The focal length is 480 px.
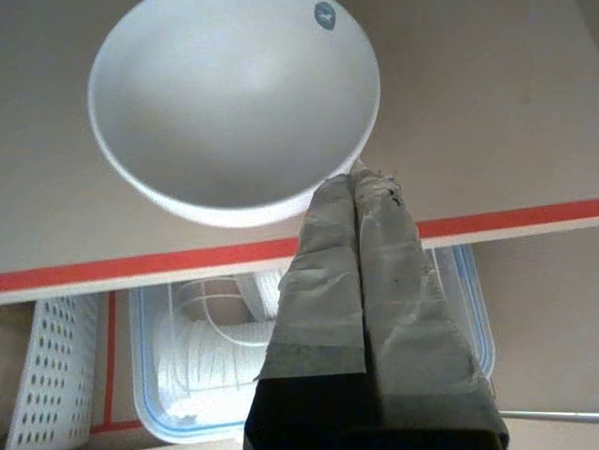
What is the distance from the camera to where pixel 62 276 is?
227mm

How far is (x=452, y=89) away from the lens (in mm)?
271

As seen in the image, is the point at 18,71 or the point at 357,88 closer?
the point at 357,88

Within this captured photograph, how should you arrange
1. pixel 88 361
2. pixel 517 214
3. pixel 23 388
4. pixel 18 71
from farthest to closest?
pixel 88 361
pixel 23 388
pixel 18 71
pixel 517 214

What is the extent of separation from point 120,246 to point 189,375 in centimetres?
20.1

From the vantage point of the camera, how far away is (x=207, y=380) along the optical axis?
400 mm

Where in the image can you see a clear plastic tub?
[467, 293]

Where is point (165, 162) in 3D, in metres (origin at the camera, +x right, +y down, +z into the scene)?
(-0.058, -0.027, 0.208)

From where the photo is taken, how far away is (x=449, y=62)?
0.278m

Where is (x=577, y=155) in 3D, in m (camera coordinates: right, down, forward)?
(0.151, -0.038, 0.253)

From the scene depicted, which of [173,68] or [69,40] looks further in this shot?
[69,40]

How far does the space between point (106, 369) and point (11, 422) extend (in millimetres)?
217

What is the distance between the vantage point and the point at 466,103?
0.879 feet

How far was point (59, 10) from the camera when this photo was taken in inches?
11.33

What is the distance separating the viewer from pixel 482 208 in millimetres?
242

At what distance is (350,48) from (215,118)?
7.2 cm

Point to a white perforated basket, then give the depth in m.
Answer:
(52,374), 0.474 m

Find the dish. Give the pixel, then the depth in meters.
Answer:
(234,92), 0.236 meters

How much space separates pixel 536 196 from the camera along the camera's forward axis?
0.803 ft

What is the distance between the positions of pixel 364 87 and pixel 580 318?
239 millimetres
